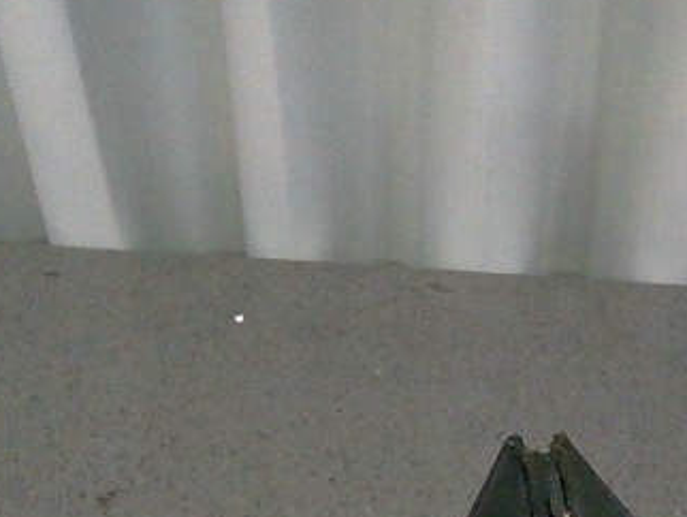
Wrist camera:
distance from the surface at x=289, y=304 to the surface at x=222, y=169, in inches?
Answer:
4.9 in
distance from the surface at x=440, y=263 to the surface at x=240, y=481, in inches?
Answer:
10.3 in
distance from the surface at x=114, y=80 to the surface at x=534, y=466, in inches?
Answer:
23.3 in
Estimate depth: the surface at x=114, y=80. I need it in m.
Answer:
0.631 m
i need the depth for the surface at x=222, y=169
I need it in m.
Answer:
0.661 m
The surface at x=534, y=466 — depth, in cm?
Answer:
8.7 cm
